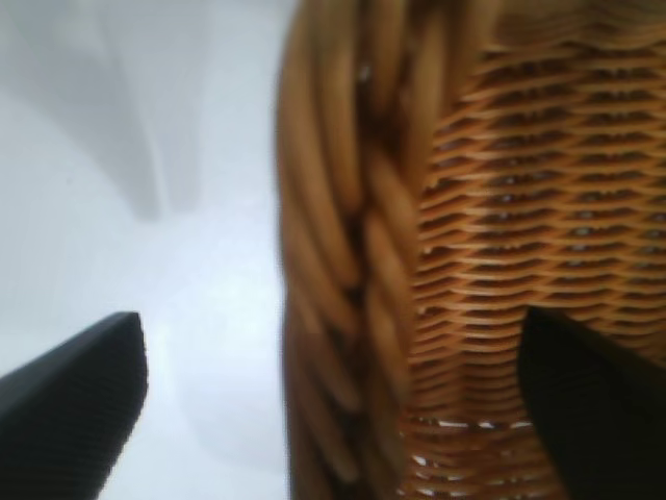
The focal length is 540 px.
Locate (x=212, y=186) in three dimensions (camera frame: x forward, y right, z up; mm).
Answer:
(151, -36, 14)

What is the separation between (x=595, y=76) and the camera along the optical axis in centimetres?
13.0

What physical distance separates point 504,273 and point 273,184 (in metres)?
0.069

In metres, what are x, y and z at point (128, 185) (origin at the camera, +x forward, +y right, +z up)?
(0.148, -0.058, 0.014)

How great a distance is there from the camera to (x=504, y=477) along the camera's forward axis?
0.563ft

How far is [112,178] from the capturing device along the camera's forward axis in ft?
0.480

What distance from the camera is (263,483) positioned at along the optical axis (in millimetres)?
202

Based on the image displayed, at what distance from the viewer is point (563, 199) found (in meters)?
0.142

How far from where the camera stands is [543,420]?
11.4 centimetres

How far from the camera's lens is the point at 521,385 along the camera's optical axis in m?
0.125

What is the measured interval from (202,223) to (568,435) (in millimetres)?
107

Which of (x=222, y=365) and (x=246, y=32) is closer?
(x=246, y=32)

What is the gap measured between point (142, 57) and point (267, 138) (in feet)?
0.120

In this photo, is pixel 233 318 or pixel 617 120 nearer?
pixel 617 120

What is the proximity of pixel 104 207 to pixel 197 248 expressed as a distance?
0.027 metres

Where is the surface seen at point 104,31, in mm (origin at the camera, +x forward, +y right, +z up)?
(131, -57, 49)

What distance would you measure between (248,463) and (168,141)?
0.122 m

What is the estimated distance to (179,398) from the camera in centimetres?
18.2

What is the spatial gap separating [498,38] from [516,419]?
12.2 centimetres

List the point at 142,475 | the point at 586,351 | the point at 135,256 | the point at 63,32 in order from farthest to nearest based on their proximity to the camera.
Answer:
the point at 142,475 > the point at 135,256 > the point at 63,32 > the point at 586,351

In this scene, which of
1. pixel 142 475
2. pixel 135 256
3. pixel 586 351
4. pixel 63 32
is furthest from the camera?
pixel 142 475

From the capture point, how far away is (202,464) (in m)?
0.196
